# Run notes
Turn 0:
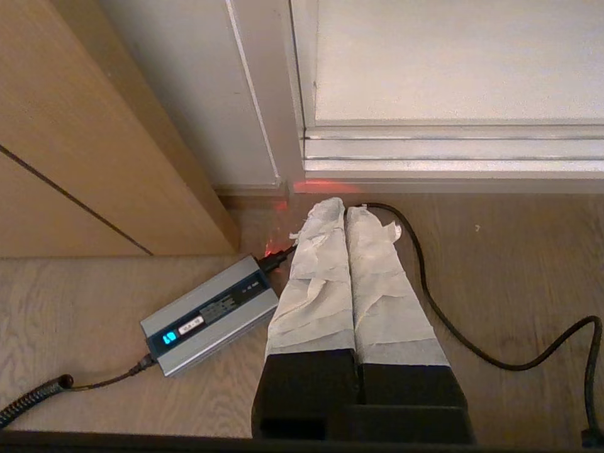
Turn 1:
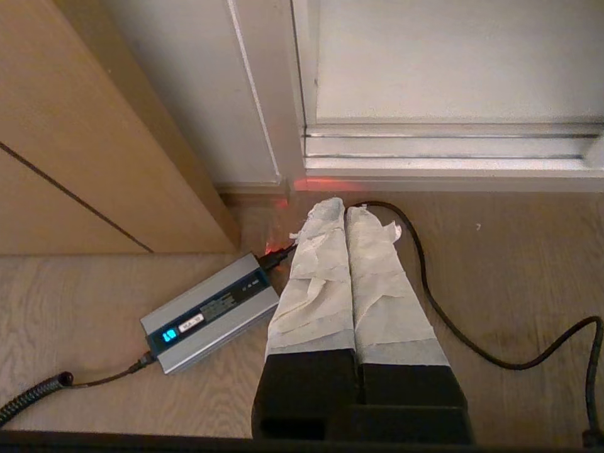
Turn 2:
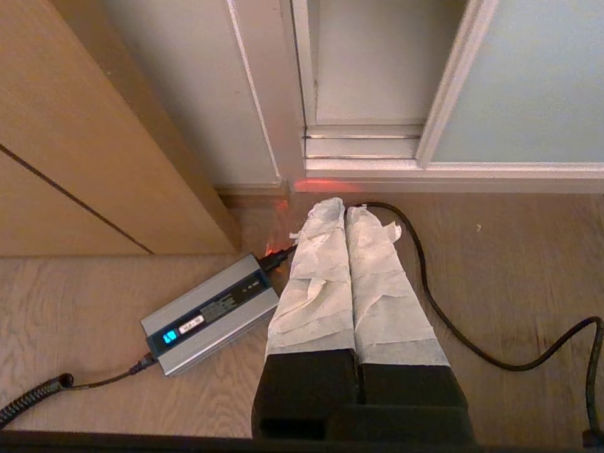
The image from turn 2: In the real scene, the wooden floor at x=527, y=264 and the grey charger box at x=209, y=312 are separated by 56 cm, point to point.
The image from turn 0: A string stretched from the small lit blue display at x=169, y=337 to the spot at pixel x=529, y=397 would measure 58 cm.
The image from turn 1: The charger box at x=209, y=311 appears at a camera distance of 67 cm.
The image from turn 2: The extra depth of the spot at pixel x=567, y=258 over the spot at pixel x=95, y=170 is 26 cm.
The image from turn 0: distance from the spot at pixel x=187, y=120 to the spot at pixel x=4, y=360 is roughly 57 cm
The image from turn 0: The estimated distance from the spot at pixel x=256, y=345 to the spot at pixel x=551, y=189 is 61 cm.
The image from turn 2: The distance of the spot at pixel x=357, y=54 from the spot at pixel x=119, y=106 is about 58 cm.
